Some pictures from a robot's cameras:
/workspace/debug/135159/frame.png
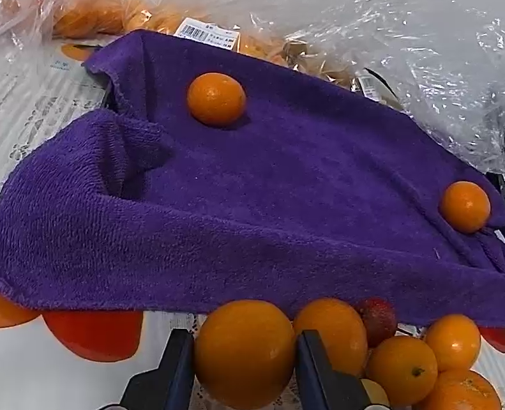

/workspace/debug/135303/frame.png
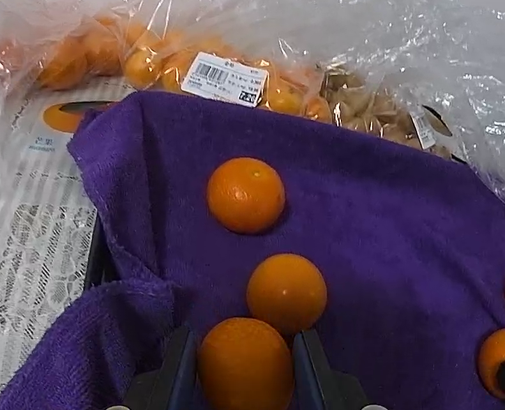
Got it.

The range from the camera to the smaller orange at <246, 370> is eleven centimetres.
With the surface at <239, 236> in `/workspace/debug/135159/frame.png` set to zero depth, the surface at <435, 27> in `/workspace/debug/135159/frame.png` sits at twenty-two centimetres.
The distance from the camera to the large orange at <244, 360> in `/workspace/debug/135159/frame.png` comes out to ten centimetres.
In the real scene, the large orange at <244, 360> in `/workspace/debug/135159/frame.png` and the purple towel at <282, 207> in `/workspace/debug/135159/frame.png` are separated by thirteen centimetres, point to point.
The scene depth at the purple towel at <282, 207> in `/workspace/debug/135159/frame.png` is twenty-two centimetres.
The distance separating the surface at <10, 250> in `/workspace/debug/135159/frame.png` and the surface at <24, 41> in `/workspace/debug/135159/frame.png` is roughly twenty-one centimetres.
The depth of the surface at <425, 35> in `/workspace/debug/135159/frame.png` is thirty-seven centimetres.
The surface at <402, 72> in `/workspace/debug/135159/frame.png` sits thirty-eight centimetres from the camera.
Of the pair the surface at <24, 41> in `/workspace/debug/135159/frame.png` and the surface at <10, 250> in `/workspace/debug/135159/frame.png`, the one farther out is the surface at <24, 41> in `/workspace/debug/135159/frame.png`.
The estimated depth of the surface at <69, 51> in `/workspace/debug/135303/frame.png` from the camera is twenty-five centimetres.
